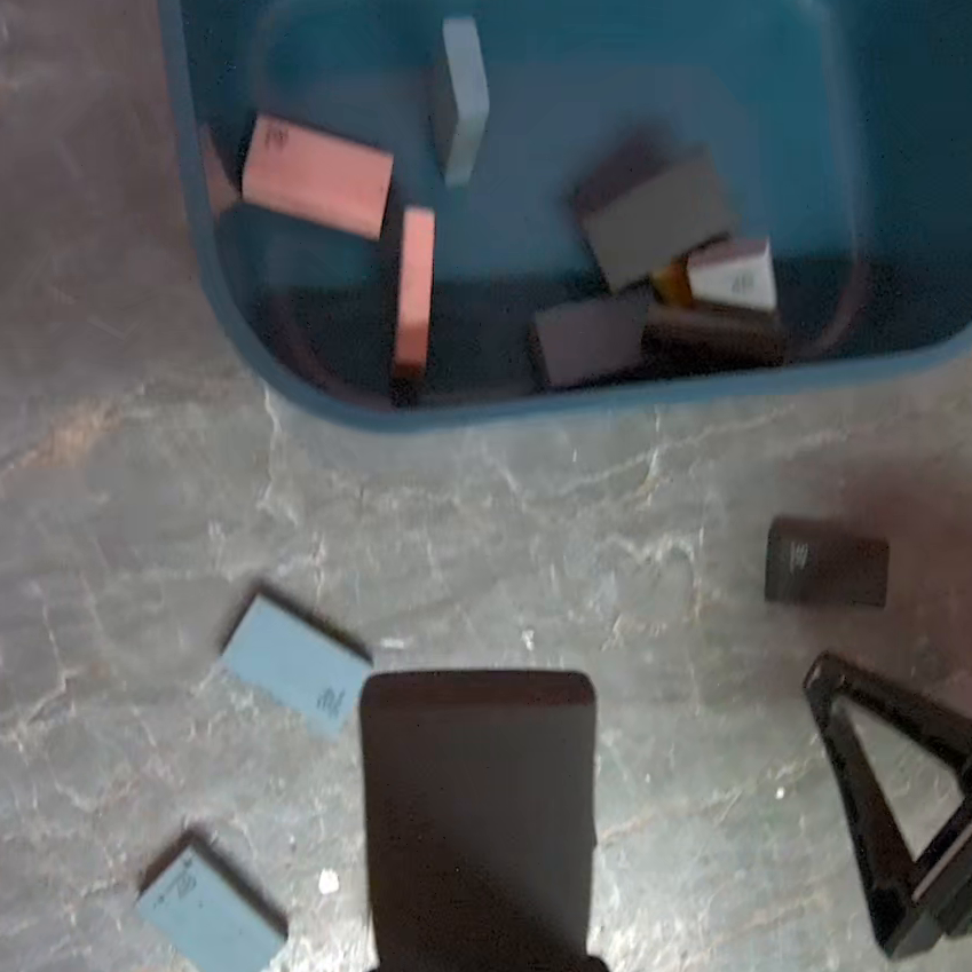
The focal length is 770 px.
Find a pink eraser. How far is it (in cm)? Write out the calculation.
Pixel: (318, 175)
Opposite edges: (247, 156), (387, 196)
Size in pixels = √((387 - 247)² + (196 - 156)²) = 146 px
Physical size ≈ 4.4 cm
Distance from the camera = focal length × physical size / size in pixels = 770 × 4.4 / 146 = 23.2 cm
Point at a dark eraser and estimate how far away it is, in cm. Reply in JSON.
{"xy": [822, 561], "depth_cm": 28.5}
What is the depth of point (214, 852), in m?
0.258
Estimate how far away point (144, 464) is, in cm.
25.3
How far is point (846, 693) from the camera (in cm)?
23.5
